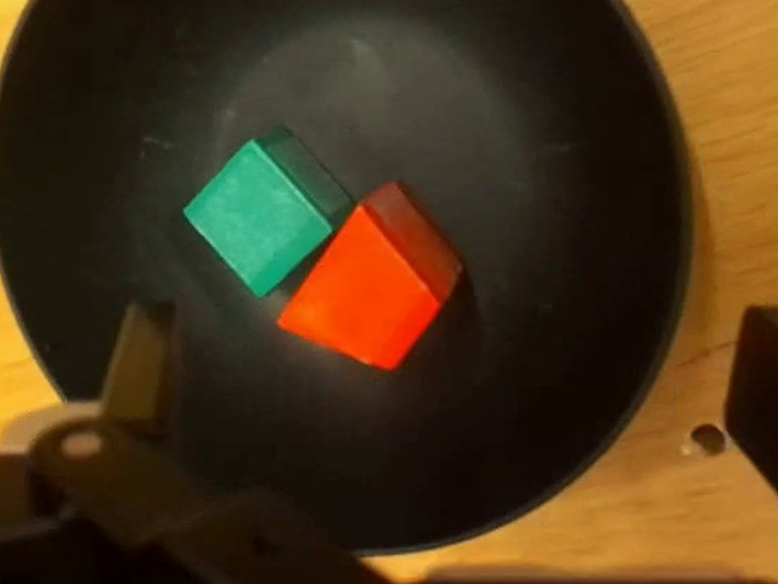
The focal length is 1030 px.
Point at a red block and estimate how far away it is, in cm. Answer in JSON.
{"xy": [374, 281], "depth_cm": 25.7}
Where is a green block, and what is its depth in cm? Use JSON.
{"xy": [264, 214], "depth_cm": 27.2}
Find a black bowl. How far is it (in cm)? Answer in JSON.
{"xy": [355, 459], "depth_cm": 28.1}
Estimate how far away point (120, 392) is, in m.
0.126
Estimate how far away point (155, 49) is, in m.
0.281
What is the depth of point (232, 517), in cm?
9.4
